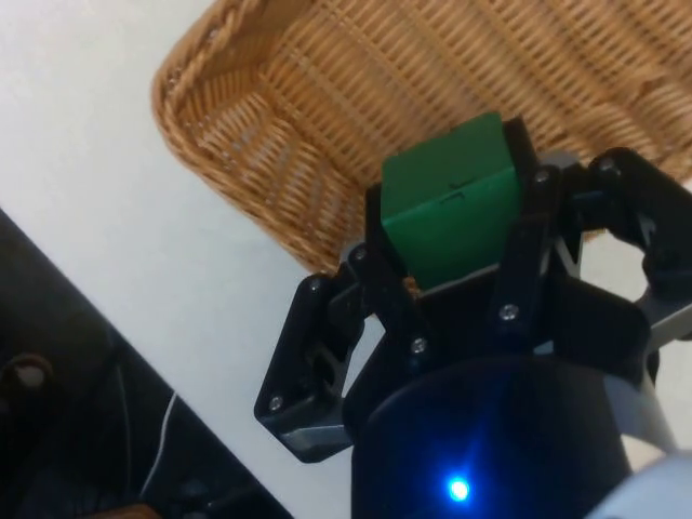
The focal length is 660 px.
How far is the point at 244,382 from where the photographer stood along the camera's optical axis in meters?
0.50

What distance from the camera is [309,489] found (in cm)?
56.2

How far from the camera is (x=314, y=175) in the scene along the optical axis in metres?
0.35

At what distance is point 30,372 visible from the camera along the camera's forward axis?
176.0 centimetres

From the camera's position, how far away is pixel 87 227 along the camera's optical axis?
443 mm

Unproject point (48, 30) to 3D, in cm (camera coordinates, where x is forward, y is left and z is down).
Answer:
(36.5, 16.5, -13.3)

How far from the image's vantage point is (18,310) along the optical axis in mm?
1678

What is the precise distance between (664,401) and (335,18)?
1.030 feet

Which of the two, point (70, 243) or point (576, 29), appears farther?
point (70, 243)

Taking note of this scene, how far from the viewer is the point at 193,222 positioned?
1.384 feet

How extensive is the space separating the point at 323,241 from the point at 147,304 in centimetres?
18.6

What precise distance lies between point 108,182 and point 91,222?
3.8 cm

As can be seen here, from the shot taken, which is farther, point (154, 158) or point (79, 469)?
point (79, 469)

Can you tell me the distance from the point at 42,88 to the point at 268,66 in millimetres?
146

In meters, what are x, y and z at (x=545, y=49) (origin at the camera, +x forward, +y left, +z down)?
(0.307, -0.091, -0.103)

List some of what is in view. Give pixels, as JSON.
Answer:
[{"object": "green block", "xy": [452, 201]}]

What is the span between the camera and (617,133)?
0.30m

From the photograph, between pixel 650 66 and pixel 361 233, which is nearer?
pixel 650 66
